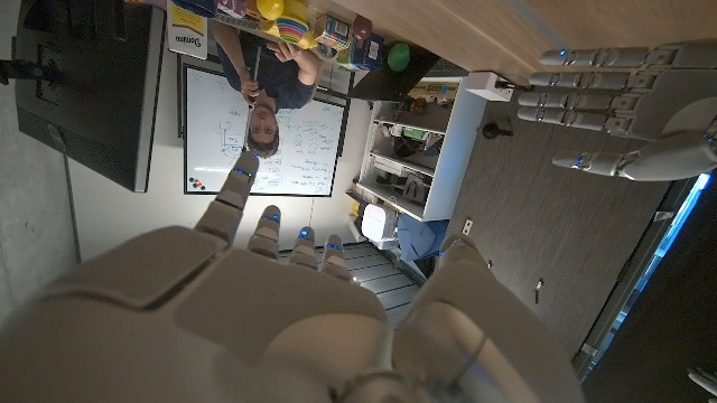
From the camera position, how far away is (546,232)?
1489mm

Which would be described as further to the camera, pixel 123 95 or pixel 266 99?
pixel 266 99

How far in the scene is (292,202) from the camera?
253.6 cm

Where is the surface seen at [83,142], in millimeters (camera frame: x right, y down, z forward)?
(-678, -151, 623)

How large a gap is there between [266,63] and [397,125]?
4.082 feet

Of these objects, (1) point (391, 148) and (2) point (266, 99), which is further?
(1) point (391, 148)

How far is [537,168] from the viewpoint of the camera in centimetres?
147.2

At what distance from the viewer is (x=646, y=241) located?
46.12 inches

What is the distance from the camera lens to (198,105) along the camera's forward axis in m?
1.654

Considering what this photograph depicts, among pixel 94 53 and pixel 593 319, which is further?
pixel 593 319

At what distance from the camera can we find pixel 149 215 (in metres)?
1.994

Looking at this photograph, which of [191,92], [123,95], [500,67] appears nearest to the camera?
[123,95]

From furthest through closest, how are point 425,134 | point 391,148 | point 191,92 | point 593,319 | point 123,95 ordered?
point 391,148, point 425,134, point 191,92, point 593,319, point 123,95

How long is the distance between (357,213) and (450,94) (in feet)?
4.771

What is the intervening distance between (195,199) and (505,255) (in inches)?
96.12

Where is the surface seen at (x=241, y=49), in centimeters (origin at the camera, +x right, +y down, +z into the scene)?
(-54.6, -71.0, 120.8)

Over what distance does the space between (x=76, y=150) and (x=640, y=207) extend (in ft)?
6.931

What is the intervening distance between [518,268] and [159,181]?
105.75 inches

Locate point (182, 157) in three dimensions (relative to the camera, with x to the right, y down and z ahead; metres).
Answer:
(-1.353, -0.367, 1.958)

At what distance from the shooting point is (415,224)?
205.3 centimetres

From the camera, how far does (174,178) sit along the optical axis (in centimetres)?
198.8

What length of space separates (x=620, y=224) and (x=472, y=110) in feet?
3.269

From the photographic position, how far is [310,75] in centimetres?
127.2
